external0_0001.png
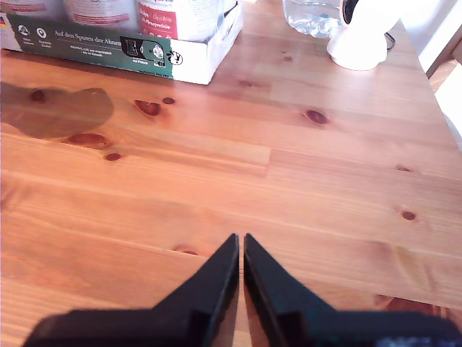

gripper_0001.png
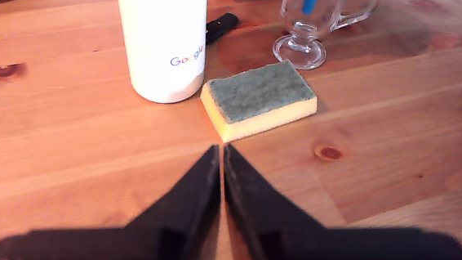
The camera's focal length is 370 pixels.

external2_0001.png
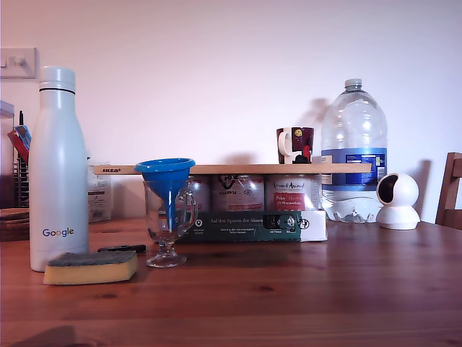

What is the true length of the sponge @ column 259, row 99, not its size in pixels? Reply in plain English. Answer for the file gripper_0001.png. Somewhere around 0.086 m.
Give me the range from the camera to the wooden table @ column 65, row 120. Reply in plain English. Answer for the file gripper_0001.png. Its depth is about 0.314 m.
